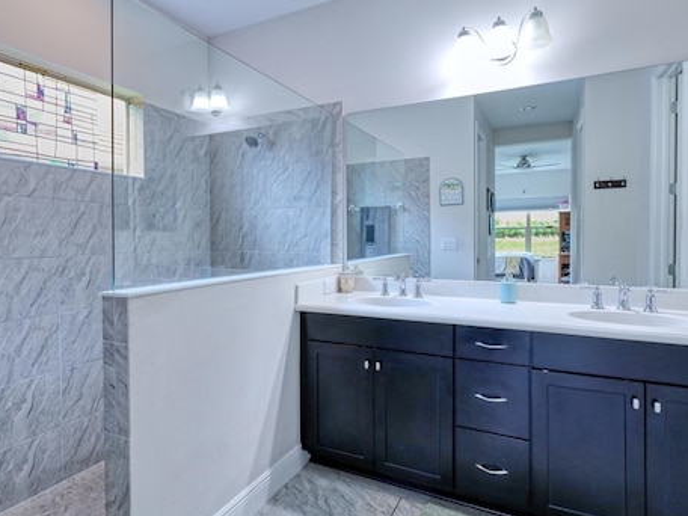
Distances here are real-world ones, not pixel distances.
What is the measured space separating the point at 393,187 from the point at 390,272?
52 centimetres

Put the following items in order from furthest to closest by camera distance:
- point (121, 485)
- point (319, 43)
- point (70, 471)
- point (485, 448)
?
point (319, 43) → point (70, 471) → point (485, 448) → point (121, 485)

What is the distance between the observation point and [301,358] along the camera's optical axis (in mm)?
2261

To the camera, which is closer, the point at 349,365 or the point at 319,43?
the point at 349,365

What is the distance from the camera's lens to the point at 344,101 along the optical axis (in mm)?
2675

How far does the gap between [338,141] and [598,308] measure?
1.71 metres

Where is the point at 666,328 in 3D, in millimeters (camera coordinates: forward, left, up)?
(1830, -1354, -294)

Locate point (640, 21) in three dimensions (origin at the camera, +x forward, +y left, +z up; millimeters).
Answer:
(1983, -1373, 1098)

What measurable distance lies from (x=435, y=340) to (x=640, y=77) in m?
1.56

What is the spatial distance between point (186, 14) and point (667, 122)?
285 centimetres

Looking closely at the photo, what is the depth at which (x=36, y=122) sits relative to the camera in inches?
82.0

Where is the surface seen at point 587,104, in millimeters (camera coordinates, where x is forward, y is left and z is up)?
(2116, -1203, 760)

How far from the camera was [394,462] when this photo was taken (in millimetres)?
2015

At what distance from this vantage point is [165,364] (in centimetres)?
148

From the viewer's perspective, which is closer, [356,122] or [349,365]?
[349,365]

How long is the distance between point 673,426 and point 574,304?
2.34ft

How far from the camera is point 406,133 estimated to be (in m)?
2.53

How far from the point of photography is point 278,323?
2.09 m

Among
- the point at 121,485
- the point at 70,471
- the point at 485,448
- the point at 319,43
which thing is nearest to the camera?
the point at 121,485

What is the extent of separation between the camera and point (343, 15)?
2.64 metres

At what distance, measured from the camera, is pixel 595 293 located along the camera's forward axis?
2056mm

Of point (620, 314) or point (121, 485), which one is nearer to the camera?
point (121, 485)

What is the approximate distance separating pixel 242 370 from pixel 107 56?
6.41 feet
